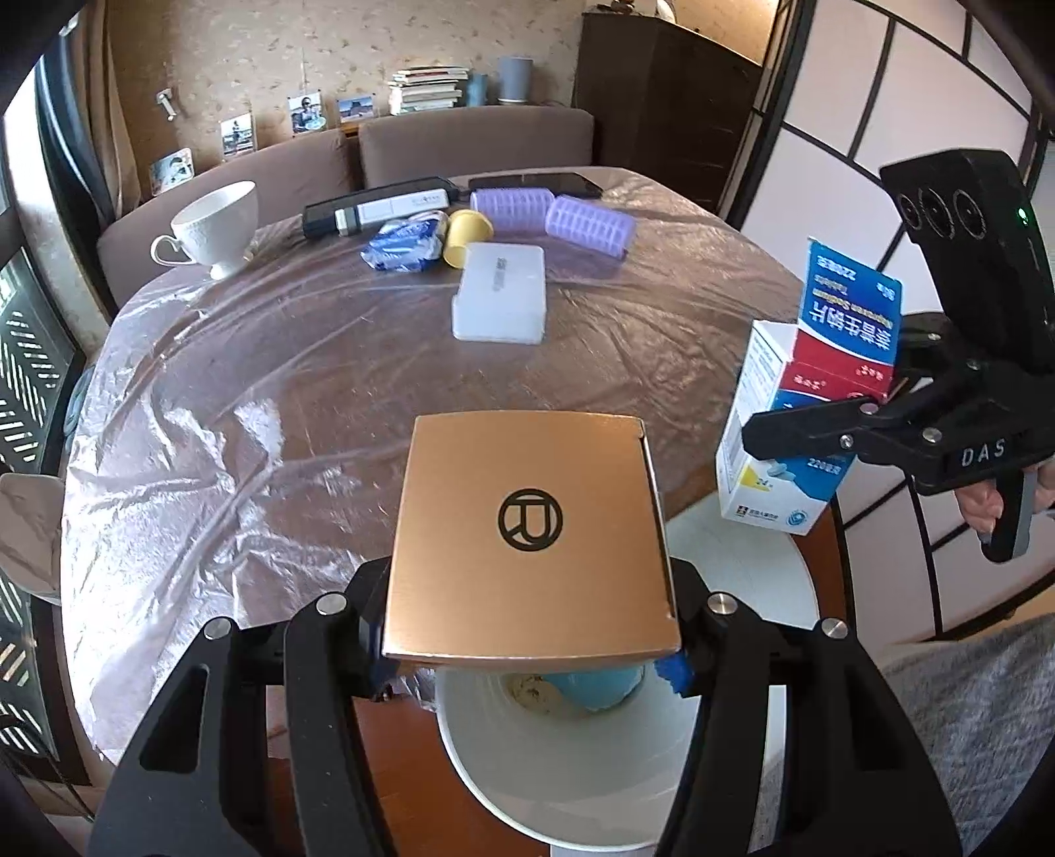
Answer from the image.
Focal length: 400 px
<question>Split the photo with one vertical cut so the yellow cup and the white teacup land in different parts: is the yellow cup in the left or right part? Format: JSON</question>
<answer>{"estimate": "right"}</answer>
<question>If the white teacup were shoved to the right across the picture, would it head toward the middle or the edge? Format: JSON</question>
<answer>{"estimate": "the middle"}</answer>
